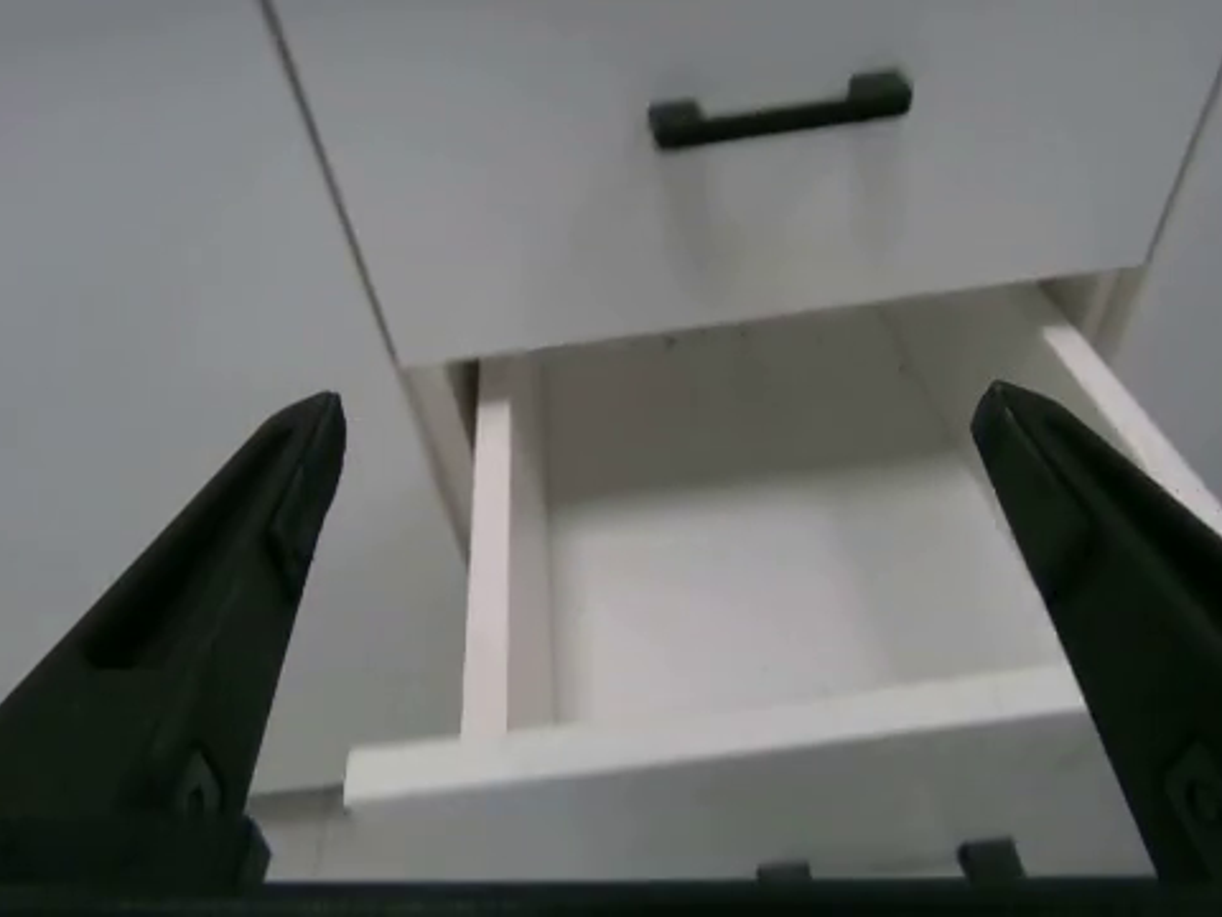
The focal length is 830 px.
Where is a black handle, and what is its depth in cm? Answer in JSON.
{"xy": [777, 113], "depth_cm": 33.0}
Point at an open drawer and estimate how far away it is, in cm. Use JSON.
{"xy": [737, 561], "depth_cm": 53.3}
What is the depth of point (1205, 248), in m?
0.412
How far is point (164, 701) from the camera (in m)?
0.077
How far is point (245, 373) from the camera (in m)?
0.418
